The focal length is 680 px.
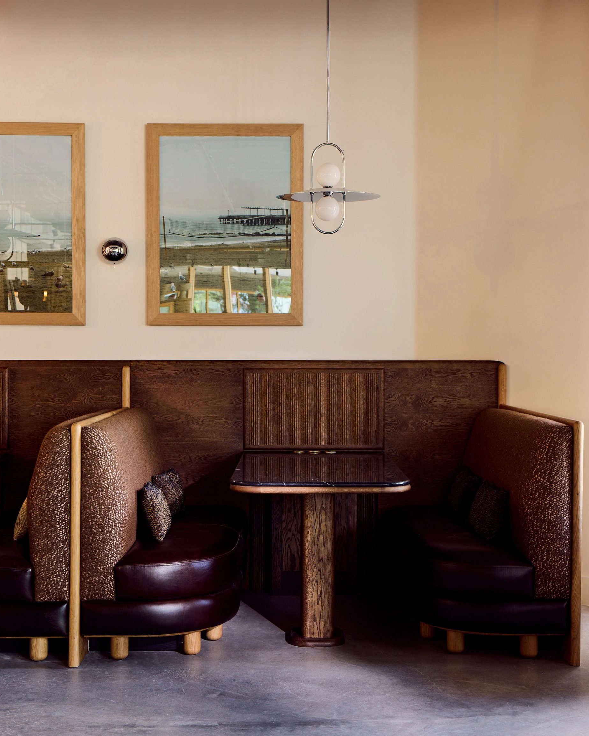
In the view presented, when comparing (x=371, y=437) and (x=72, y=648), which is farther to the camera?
(x=371, y=437)

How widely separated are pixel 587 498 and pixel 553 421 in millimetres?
976

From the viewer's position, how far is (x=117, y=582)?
9.46 feet

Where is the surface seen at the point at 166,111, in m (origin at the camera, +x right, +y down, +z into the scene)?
(-0.76, -1.52, 4.01)

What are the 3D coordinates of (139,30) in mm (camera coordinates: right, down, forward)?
(-919, -1997, 4003)

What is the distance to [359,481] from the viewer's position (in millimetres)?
2863

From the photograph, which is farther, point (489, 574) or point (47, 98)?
point (47, 98)

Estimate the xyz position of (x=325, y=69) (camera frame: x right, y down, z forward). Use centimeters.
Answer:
(19, -177, 401)

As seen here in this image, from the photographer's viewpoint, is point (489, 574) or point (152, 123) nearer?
point (489, 574)

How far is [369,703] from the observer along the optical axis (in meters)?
2.60

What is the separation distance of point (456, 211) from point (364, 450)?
1523 mm

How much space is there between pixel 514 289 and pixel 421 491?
4.34 feet

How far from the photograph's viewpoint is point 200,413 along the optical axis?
403 cm

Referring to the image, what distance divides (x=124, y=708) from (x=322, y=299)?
7.92 feet

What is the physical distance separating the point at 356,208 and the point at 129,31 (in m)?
1.69

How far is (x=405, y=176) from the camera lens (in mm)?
4027

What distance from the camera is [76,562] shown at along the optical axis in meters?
2.88

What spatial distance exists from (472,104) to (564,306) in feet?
4.28

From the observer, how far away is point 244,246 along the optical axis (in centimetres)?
400

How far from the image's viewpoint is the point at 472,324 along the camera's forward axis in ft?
13.3

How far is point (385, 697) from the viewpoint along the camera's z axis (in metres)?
2.65
